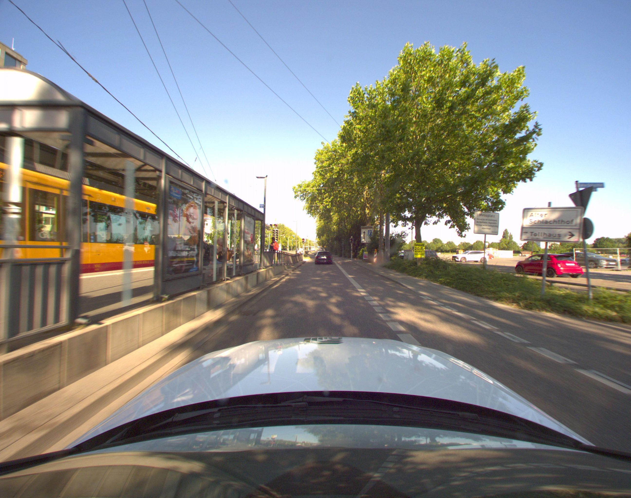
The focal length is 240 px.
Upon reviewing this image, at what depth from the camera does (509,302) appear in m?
7.20

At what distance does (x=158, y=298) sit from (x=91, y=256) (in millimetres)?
5273

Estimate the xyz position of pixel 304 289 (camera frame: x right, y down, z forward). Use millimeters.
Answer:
(-628, 1670, 9531)

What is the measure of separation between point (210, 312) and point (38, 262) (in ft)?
11.8

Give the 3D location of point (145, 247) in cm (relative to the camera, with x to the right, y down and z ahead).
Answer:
(-728, 1, 989)

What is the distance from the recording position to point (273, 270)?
42.0 feet

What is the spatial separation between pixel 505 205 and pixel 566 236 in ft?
13.3

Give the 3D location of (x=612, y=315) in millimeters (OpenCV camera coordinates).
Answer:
(7120, 1633, 5744)

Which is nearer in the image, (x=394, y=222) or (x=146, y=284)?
(x=146, y=284)

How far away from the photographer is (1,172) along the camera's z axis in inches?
215

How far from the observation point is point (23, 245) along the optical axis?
2.81 m

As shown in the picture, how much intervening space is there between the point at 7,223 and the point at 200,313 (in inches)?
124

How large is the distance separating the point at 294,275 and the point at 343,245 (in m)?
39.1

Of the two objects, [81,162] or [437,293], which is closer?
[81,162]

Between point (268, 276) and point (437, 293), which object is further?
point (268, 276)

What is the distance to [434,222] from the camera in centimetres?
1893

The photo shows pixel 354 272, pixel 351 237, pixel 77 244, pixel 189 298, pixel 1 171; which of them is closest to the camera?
pixel 77 244

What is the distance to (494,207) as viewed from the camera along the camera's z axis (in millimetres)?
10767

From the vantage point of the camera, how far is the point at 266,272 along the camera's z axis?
11.2 m

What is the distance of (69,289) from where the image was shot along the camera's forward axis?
2.60 metres

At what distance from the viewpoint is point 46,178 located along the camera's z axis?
21.5 feet

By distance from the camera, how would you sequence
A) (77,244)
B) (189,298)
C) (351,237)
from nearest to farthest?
(77,244) < (189,298) < (351,237)

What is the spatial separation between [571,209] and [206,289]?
1007cm
